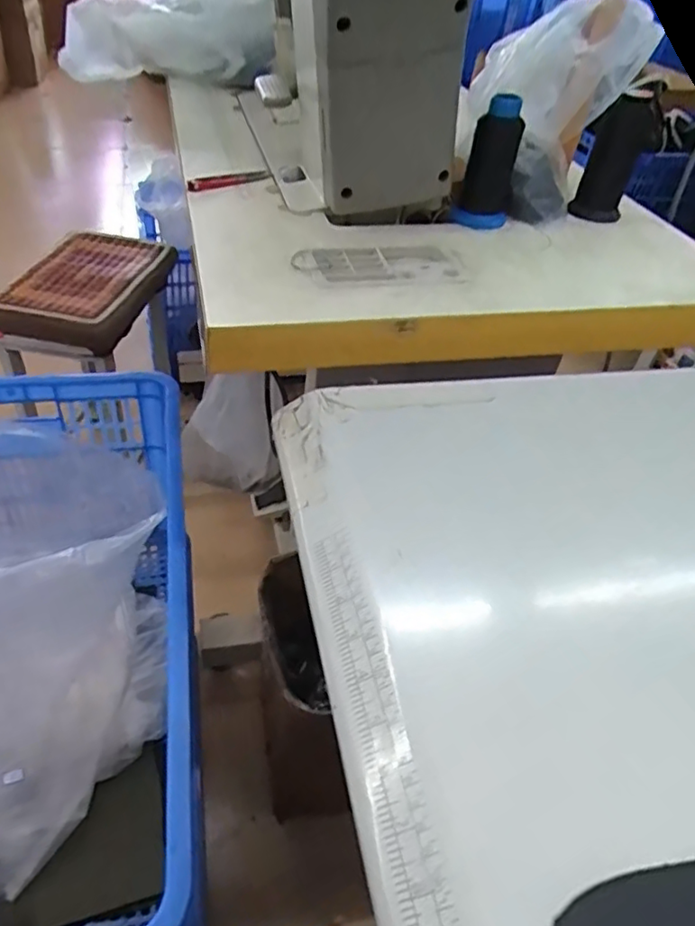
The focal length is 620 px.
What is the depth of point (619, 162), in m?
0.670
